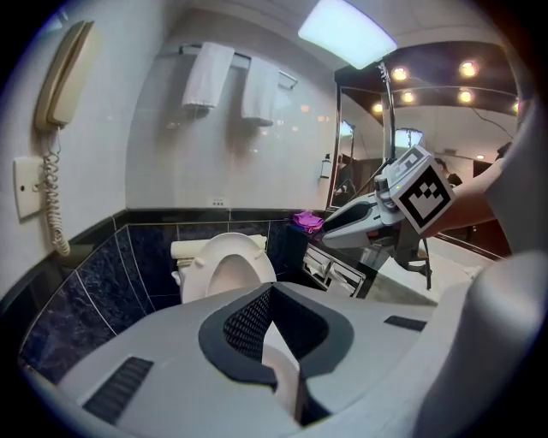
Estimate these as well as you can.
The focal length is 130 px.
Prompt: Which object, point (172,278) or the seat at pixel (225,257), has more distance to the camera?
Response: point (172,278)

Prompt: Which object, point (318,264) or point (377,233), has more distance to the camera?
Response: point (318,264)

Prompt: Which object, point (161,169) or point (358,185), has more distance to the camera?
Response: point (358,185)

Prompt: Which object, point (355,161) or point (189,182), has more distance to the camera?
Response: point (355,161)

